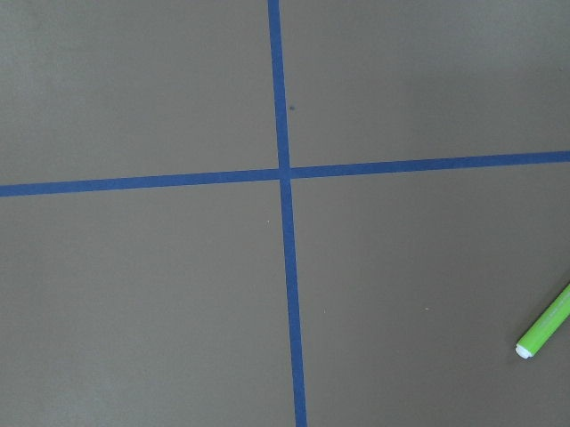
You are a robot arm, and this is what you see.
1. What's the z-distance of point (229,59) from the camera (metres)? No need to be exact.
0.37 meters.
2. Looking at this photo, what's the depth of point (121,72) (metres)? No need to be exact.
0.37 meters.
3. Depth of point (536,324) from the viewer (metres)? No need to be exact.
0.37 meters.
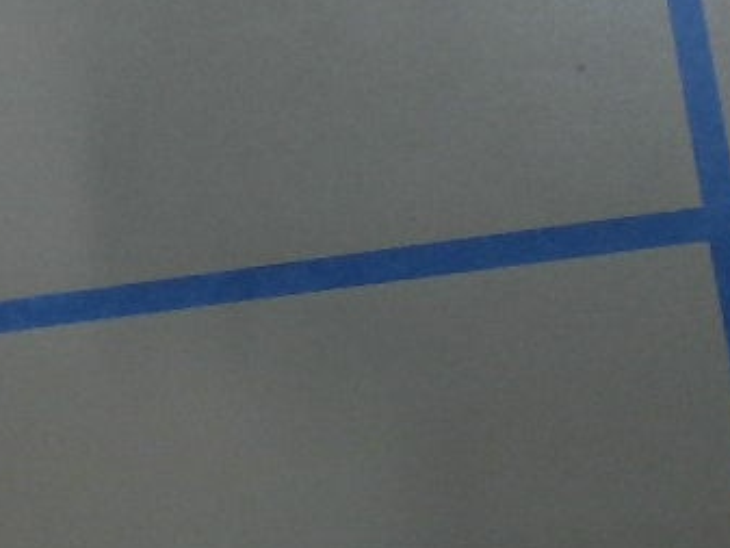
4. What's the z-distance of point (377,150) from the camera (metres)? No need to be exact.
0.30 meters.
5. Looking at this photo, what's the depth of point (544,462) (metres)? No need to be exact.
0.28 meters.
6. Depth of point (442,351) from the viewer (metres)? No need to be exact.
0.29 meters.
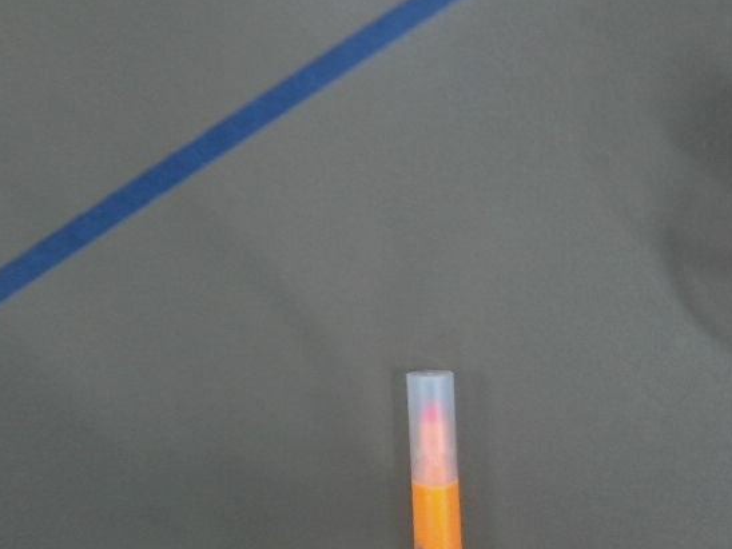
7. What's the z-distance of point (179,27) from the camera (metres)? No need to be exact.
0.21 meters.
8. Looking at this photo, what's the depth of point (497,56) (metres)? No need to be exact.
0.21 meters.
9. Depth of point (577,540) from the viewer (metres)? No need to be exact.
0.21 meters.
